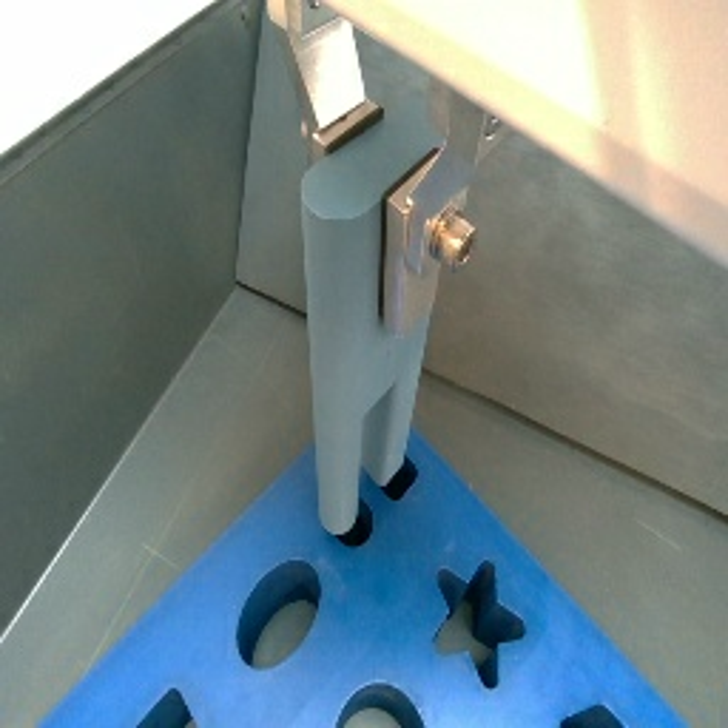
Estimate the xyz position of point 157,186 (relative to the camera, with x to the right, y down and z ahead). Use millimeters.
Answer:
(-138, -93, 309)

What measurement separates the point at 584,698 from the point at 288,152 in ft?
1.109

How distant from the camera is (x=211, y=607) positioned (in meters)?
0.218

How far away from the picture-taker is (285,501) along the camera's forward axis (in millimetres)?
247

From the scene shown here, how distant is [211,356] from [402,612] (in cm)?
21.8

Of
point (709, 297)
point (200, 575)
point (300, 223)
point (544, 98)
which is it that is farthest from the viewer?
point (300, 223)

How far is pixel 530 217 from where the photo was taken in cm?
31.8

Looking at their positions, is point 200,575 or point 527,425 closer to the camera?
point 200,575

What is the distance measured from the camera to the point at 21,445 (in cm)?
25.0

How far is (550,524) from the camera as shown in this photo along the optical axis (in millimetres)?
299

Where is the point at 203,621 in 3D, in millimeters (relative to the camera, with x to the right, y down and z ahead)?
(-74, 94, 214)

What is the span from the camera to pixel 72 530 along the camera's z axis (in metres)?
0.284

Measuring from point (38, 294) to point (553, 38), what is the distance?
0.278m

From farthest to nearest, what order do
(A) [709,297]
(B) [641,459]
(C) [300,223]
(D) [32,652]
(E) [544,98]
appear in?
(C) [300,223], (B) [641,459], (A) [709,297], (D) [32,652], (E) [544,98]

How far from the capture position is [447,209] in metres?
0.117

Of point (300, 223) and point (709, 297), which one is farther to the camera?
point (300, 223)

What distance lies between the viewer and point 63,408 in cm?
27.0

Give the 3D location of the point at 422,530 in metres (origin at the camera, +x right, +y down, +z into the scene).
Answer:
(0.036, 0.068, 0.241)

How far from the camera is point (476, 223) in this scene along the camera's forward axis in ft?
1.083

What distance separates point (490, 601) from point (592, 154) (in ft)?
0.684

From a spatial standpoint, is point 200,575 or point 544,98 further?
point 200,575

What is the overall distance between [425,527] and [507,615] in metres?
0.052

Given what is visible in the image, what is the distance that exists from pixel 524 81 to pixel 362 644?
198mm
